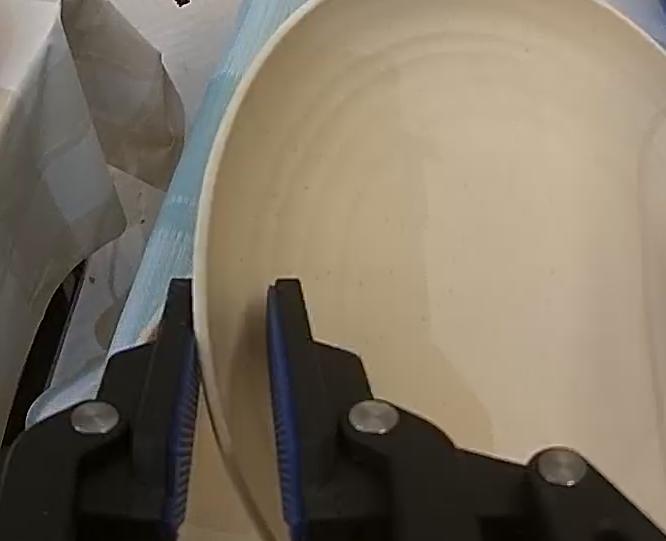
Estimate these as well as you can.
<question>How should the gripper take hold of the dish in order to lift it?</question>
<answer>Pinch its rim between the jaws</answer>
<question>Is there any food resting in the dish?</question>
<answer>No, the dish is empty in the visible area.</answer>
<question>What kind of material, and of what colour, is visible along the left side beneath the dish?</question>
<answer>Light blue fabric</answer>
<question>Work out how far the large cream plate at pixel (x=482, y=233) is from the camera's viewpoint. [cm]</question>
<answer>Close to 18.9 centimeters.</answer>
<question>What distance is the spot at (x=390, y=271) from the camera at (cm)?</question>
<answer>It's about 17.3 centimeters away.</answer>
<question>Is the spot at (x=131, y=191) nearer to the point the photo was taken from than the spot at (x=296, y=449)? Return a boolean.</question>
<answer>false</answer>
